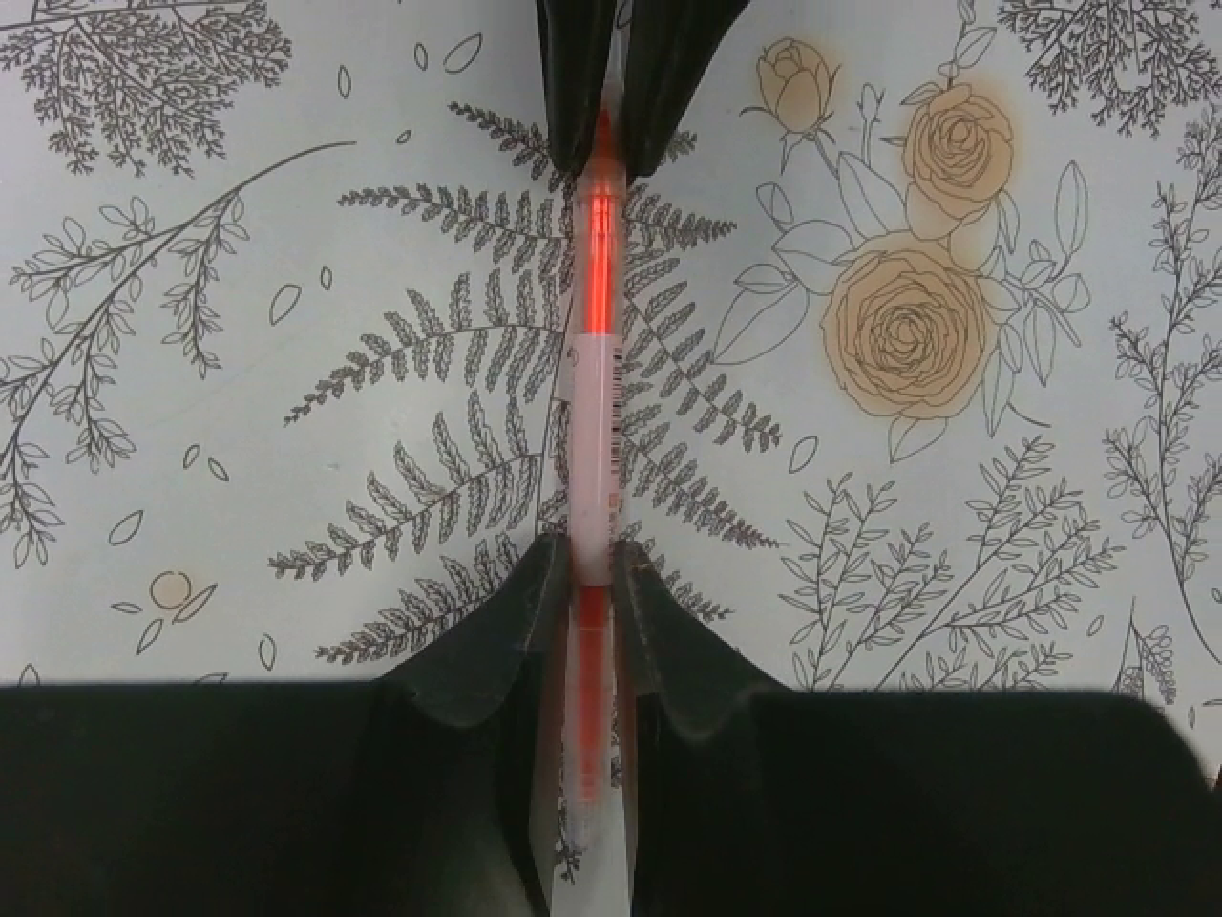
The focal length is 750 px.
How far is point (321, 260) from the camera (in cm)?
14.3
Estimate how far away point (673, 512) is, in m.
0.157
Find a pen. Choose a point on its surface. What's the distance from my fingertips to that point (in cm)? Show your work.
Where the fingertips would meet: pixel (589, 556), depth ≈ 14.9 cm
Pen: pixel (596, 352), depth ≈ 14.0 cm
Ahead = object depth − fingertip depth = 14.0 − 14.9 = -0.9 cm
Right of the fingertips ≈ 0.1 cm
Down from the fingertips ≈ -3.9 cm
Distance = √(ahead² + right² + down²) = √((-0.9)² + 0.1² + (-3.9)²) = 4.0 cm
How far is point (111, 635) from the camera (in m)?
0.141
